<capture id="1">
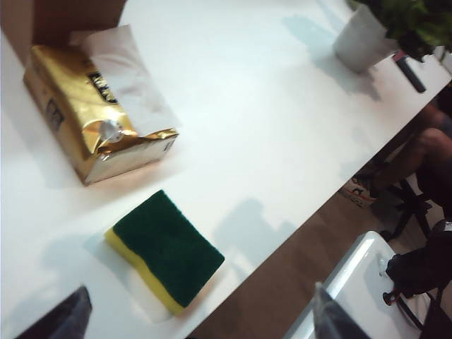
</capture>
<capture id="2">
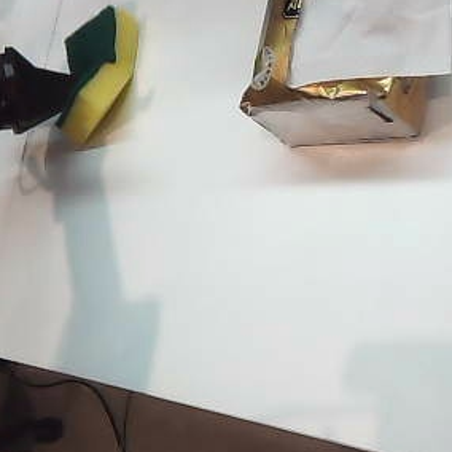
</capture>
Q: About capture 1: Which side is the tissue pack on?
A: Left.
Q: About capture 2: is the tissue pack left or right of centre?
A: Right.
